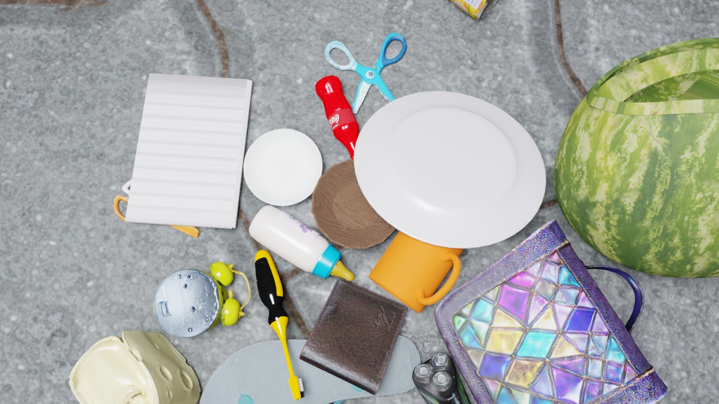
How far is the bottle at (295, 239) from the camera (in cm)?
65.4
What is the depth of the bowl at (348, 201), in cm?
67.2
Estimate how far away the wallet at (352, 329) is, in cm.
62.4
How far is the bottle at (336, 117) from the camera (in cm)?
69.1
